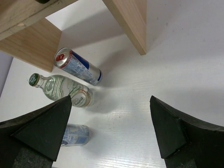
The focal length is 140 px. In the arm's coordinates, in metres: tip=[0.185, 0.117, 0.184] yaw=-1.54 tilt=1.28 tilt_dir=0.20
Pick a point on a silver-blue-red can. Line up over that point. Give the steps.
Silver-blue-red can: pixel (78, 66)
Going straight down, the gripper lands at: (155, 117)
Error right in the image ~ -0.143 m
Error up in the image ~ 0.117 m
Image right, in the arm's axes = (cos(yaw), sin(yaw)) = (cos(-1.54), sin(-1.54)) = (0.031, -1.000)
Image up, in the arm's axes = (-sin(yaw), cos(yaw)) = (1.000, 0.031)
Move = error right * image right + error up * image up = -0.143 * (0.031, -1.000) + 0.117 * (1.000, 0.031) = (0.113, 0.147) m
Goal = tip + move = (0.185, 0.117) + (0.113, 0.147) = (0.298, 0.264) m
Distance to move = sqrt(0.113**2 + 0.147**2) = 0.185 m
Lined up before the move (within 0.02 m)? 0.185 >= 0.02, so no
